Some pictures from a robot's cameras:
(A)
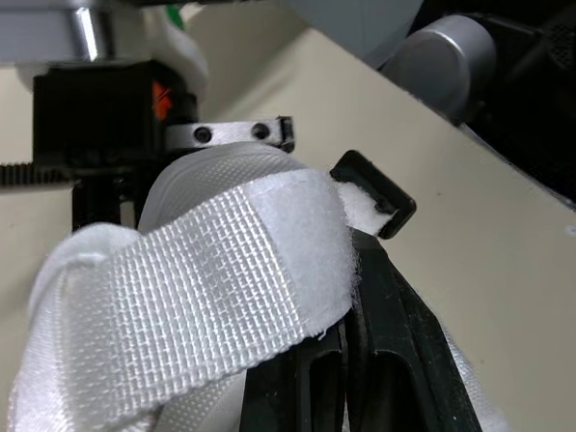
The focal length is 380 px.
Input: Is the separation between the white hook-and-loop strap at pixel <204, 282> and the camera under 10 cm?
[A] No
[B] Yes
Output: [B]
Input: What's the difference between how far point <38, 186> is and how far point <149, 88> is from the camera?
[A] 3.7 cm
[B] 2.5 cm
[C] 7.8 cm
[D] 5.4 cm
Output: [B]
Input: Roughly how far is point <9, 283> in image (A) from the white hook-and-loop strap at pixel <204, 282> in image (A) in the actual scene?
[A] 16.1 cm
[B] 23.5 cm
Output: [A]
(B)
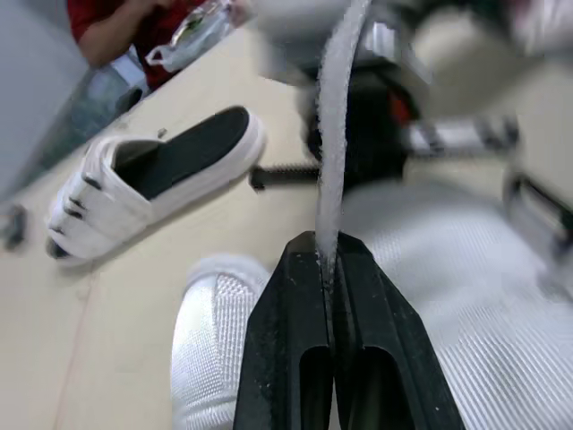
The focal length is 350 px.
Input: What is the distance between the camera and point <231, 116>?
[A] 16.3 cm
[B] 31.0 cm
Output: [B]
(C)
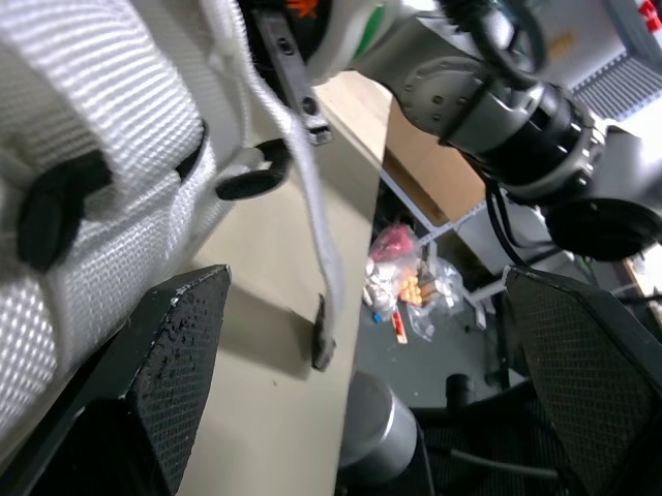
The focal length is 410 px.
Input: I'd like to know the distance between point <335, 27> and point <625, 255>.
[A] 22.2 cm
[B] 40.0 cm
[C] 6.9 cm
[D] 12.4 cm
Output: [A]
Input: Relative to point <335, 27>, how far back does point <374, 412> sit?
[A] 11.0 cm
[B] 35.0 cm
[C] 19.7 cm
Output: [C]
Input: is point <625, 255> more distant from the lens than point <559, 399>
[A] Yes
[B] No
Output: [A]
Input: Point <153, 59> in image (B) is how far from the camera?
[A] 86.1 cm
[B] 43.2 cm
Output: [A]
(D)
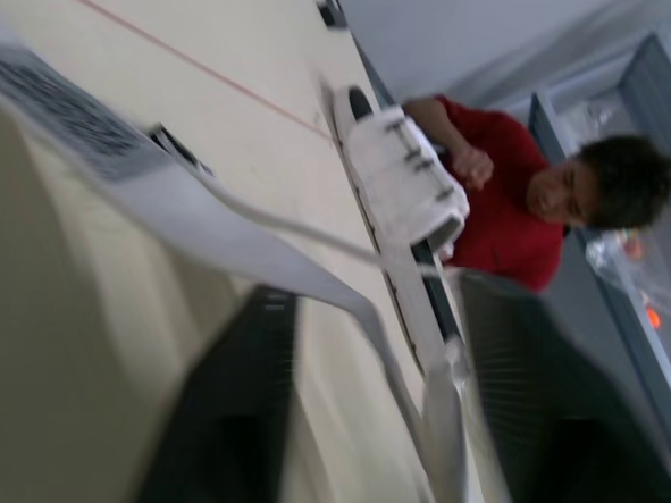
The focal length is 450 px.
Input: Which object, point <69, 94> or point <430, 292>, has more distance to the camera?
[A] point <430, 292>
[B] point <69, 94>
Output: [A]
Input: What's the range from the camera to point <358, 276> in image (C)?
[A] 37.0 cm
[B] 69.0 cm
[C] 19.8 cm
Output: [C]
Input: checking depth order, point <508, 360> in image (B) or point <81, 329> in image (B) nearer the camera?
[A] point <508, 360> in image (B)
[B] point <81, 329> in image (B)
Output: [A]
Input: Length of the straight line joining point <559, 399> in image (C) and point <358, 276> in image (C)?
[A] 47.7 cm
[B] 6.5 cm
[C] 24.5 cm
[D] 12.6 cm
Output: [D]
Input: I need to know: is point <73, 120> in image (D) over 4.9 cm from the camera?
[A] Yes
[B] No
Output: [A]
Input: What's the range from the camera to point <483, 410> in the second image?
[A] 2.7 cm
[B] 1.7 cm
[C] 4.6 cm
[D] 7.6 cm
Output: [D]
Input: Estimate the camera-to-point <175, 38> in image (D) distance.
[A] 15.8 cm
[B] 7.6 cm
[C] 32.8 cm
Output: [A]
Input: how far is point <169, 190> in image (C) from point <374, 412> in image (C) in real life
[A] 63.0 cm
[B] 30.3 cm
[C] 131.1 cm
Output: [B]
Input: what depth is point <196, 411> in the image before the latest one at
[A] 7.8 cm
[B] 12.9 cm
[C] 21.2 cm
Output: [A]
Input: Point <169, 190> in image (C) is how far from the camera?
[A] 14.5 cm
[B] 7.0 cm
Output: [B]
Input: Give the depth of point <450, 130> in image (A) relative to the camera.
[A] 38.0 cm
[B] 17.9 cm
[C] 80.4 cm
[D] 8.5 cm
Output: [B]
